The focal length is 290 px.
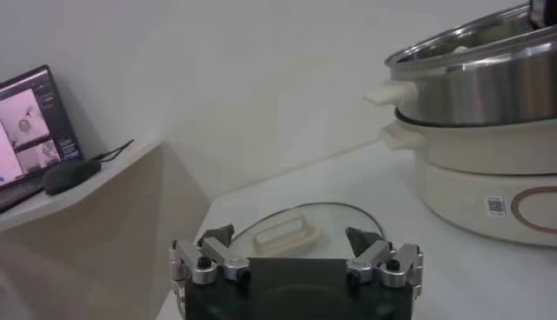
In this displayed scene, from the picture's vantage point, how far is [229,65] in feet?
2.157

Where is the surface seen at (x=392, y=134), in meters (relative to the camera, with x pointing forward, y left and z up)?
(0.370, -0.146, 0.035)

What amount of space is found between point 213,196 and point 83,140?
35.9 centimetres

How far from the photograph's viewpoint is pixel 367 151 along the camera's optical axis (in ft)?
2.204

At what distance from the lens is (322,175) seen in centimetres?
65.1

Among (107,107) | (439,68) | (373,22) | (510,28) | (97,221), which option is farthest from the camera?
(97,221)

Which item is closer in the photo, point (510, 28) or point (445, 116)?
point (445, 116)

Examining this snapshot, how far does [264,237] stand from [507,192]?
29.3 cm

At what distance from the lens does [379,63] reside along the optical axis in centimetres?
65.0

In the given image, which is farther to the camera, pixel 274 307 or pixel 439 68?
pixel 439 68

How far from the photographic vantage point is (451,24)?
0.617 meters

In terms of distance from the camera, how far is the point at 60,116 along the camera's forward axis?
0.653 m

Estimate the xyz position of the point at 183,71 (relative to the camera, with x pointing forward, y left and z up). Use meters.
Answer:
(0.663, 0.224, 0.208)

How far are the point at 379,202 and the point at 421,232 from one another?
10.4 cm

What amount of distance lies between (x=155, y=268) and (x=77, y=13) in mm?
692

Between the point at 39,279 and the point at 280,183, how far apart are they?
0.821m

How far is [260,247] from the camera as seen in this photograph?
0.410 metres

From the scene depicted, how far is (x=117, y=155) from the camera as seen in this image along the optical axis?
2.079 ft

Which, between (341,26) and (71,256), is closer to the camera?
(341,26)

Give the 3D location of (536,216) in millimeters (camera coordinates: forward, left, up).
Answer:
(274, -249, -53)

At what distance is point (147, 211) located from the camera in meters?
0.790

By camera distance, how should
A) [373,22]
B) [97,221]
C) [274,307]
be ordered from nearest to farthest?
[274,307]
[373,22]
[97,221]

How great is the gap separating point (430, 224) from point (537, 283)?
0.420 ft
